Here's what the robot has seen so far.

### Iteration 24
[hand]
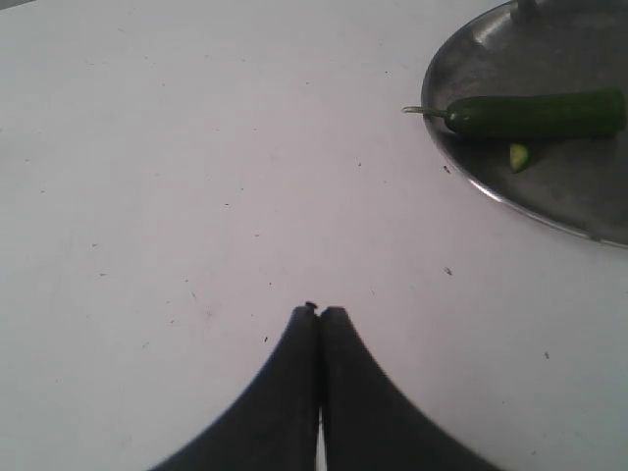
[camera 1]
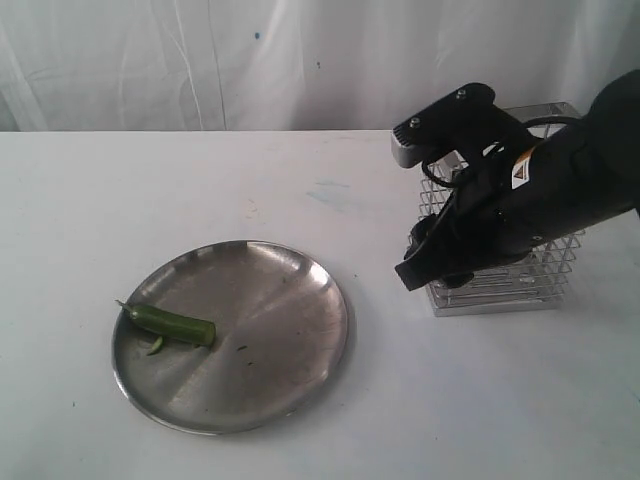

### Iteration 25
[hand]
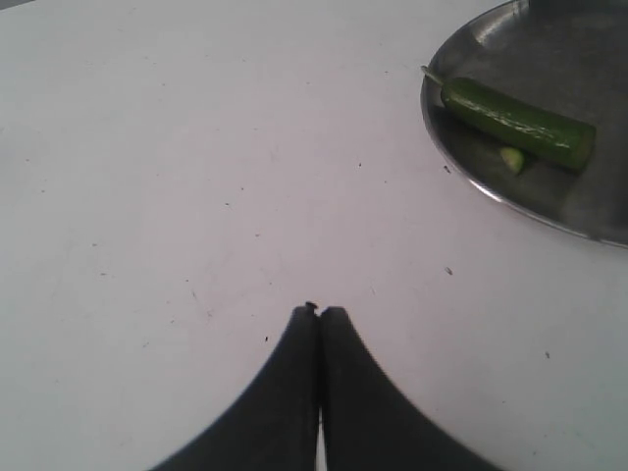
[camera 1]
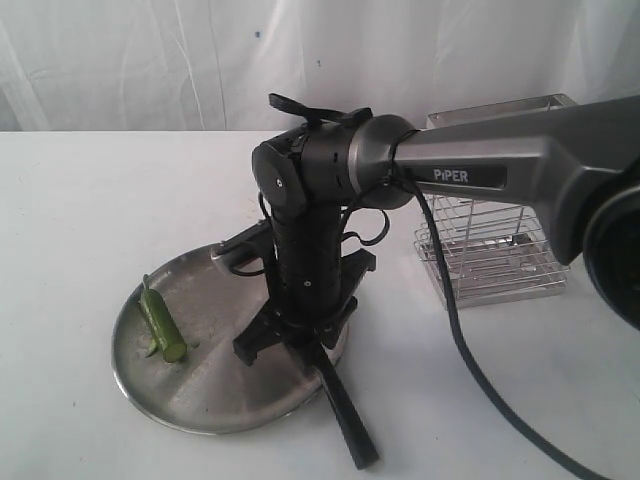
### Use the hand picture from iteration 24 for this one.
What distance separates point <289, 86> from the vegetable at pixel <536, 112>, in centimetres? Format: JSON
{"estimate_cm": 18.9}

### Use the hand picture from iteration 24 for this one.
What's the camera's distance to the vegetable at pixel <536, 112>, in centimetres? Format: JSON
{"estimate_cm": 27.8}

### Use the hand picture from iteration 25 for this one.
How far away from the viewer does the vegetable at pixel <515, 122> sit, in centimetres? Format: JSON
{"estimate_cm": 27.8}

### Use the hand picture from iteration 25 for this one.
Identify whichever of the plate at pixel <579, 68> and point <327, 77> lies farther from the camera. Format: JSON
{"estimate": "point <327, 77>"}

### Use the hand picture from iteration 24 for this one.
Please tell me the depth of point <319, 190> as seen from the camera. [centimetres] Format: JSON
{"estimate_cm": 30.1}

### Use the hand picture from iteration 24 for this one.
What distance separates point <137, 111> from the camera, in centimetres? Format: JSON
{"estimate_cm": 40.0}

